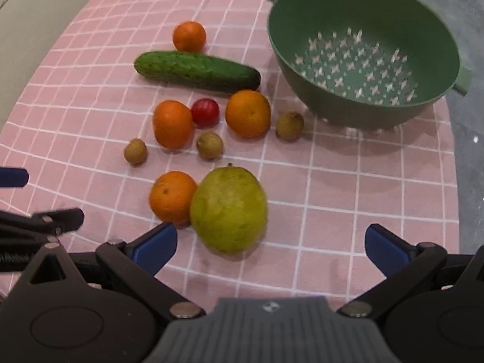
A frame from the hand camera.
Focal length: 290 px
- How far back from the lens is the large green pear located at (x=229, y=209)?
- Roughly 20.0 cm from the viewpoint.
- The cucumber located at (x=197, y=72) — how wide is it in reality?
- It's about 3.8 cm across.
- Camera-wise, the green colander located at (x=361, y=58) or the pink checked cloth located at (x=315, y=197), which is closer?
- The pink checked cloth is closest.
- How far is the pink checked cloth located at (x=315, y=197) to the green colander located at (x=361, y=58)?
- That's roughly 18.6 cm.
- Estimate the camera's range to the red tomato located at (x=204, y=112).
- 28.3 cm from the camera.
